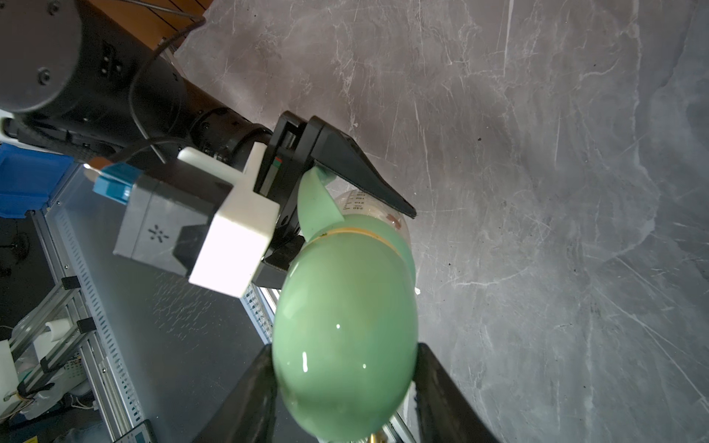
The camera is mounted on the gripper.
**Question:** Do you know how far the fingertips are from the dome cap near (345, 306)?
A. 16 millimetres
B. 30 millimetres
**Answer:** B

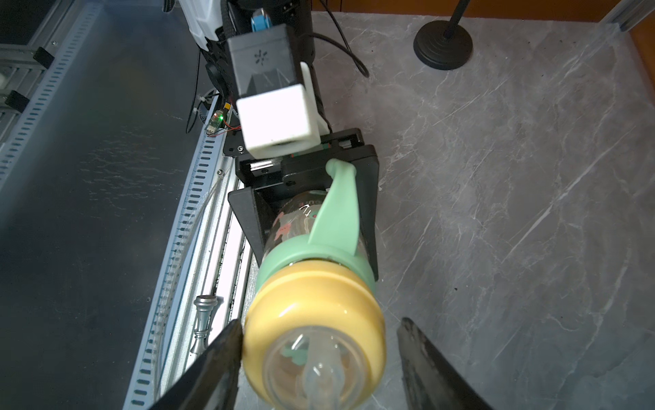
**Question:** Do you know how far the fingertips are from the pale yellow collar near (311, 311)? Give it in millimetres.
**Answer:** 22 millimetres

